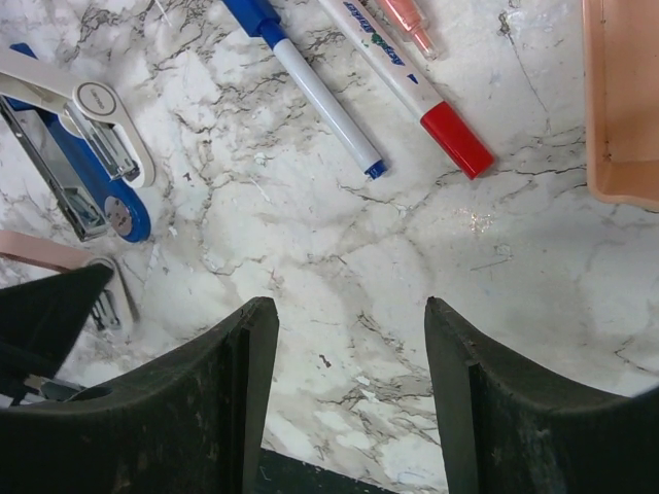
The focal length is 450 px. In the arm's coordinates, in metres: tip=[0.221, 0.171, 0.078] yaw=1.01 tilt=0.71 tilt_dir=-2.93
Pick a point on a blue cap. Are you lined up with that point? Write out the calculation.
Blue cap: pixel (257, 26)
Spot straight below the gripper: (428, 244)
Offset right in the picture: about -0.075 m
Offset up in the picture: about 0.091 m
Picture right, in the arm's axes = (cos(yaw), sin(yaw)) = (cos(1.01), sin(1.01)) = (0.532, 0.847)
Picture up, in the arm's axes = (-sin(yaw), cos(yaw)) = (-0.847, 0.532)
Move = offset right * picture right + offset up * picture up = -0.075 * (0.532, 0.847) + 0.091 * (-0.847, 0.532) = (-0.117, -0.015) m
Goal = tip + move = (0.221, 0.171) + (-0.117, -0.015) = (0.104, 0.156) m
Length of the move = sqrt((-0.117)^2 + (-0.015)^2) = 0.118 m
Lined up (within 0.02 m)? 0.118 >= 0.02, so no
